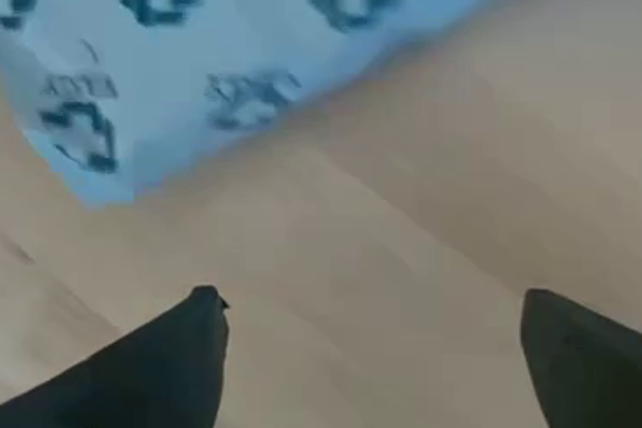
### Relative to my gripper, is the blue-grey patterned cloth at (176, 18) on the left or the right? Answer in a sentence.
For alignment with the blue-grey patterned cloth, the direction of travel is left.

### If the gripper moves 8.7cm in the direction it points, is it still short of the blue-grey patterned cloth, or not? (yes/no)
No

